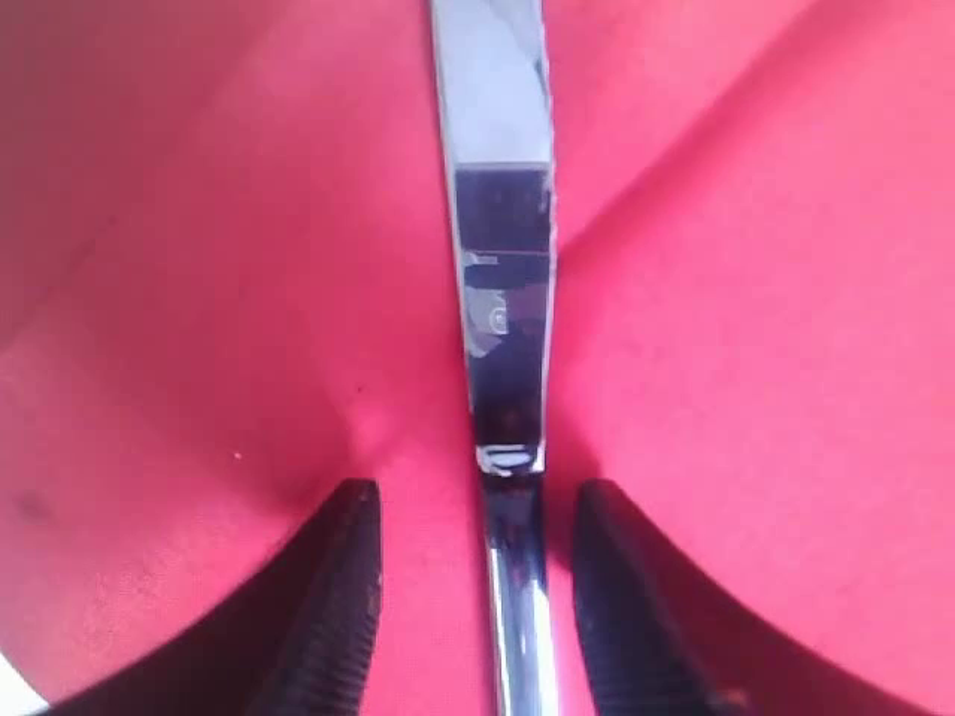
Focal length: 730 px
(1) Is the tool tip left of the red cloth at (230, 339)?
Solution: nope
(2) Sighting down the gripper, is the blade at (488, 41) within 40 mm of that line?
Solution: nope
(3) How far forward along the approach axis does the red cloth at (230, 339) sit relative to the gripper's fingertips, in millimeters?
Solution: 10 mm
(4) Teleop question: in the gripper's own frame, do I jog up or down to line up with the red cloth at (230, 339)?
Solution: up
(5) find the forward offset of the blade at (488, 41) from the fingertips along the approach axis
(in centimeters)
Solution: 1.0 cm
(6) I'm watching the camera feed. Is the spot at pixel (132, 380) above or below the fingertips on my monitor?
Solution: above
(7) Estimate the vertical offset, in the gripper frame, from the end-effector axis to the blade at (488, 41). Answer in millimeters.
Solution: 73 mm up
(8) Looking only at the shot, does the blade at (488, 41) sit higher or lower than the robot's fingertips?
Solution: higher
